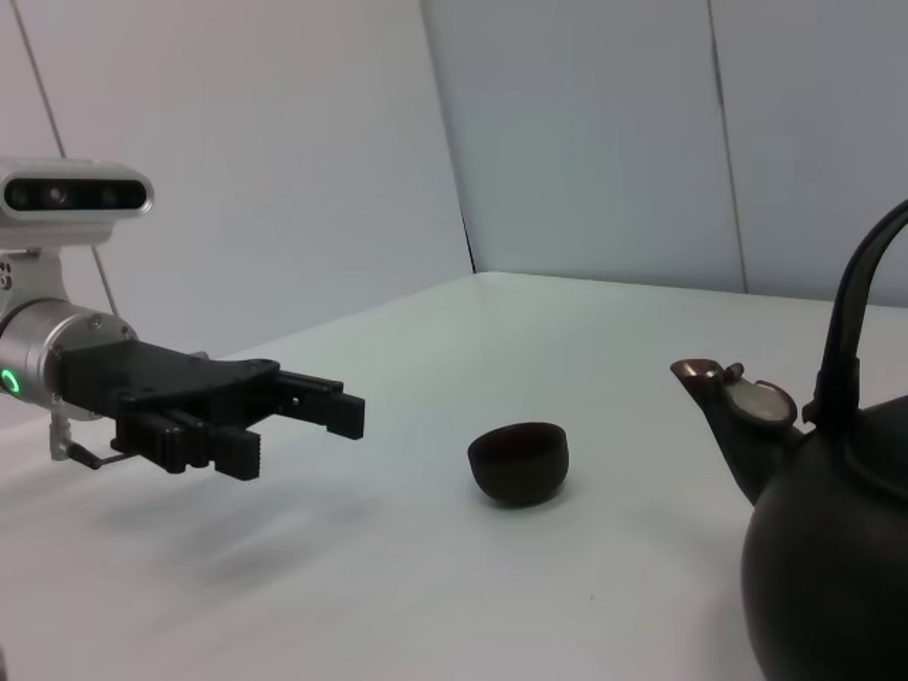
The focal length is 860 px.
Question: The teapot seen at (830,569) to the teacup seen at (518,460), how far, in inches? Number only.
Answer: 8.9

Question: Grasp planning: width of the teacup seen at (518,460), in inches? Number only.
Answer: 1.9

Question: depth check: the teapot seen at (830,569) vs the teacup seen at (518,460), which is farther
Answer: teacup

